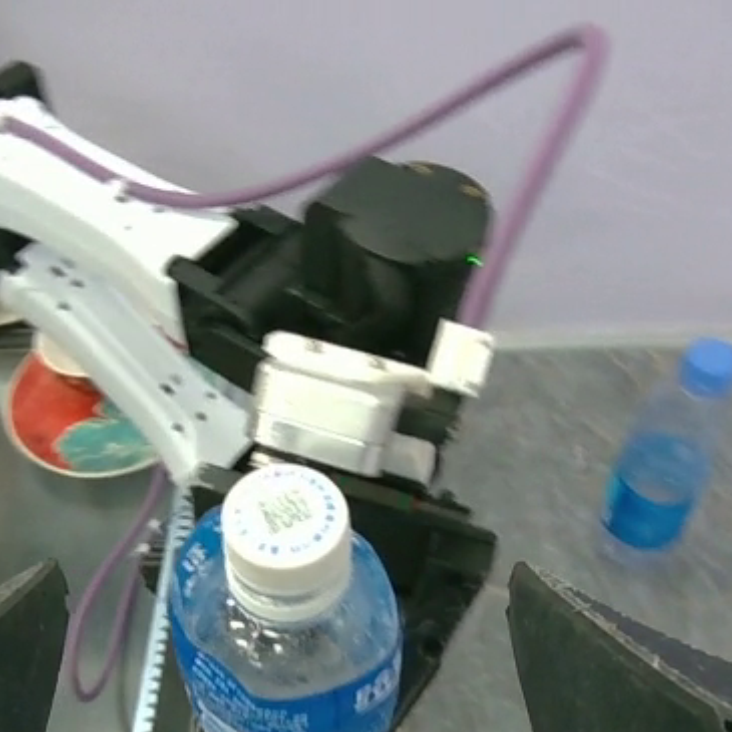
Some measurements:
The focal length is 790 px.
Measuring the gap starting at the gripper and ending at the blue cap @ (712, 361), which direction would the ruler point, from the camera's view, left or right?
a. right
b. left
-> a.
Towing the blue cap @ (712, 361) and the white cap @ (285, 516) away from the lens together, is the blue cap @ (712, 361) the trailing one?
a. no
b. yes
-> a.
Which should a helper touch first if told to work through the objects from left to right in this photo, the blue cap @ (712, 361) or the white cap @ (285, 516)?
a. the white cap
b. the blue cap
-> a.
